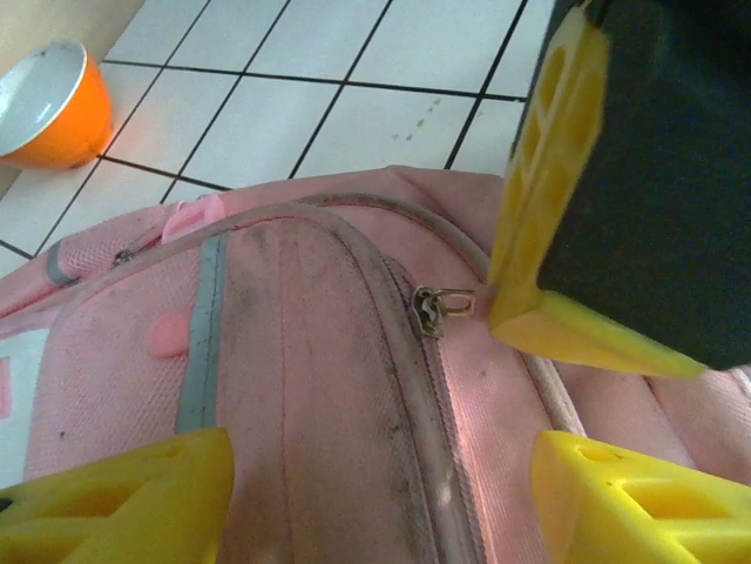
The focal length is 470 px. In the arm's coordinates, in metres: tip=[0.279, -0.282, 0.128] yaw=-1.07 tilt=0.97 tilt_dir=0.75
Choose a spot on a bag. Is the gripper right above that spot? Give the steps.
Bag: pixel (295, 389)
Spot straight below the gripper: (473, 487)
Gap right in the picture ≈ -0.022 m
Gap up in the picture ≈ 0.016 m
Picture right, in the arm's axes = (cos(yaw), sin(yaw)) = (cos(-1.07), sin(-1.07)) = (0.480, -0.877)
Picture up, in the arm's axes = (-sin(yaw), cos(yaw)) = (0.877, 0.480)
Move = gap right * picture right + gap up * picture up = -0.022 * (0.480, -0.877) + 0.016 * (0.877, 0.480) = (0.003, 0.027) m
New position = tip + move = (0.279, -0.282) + (0.003, 0.027) = (0.282, -0.255) m
Length of the move = sqrt(0.003^2 + 0.027^2) = 0.027 m
Lined up (within 0.02 m)? 0.027 >= 0.02, so no
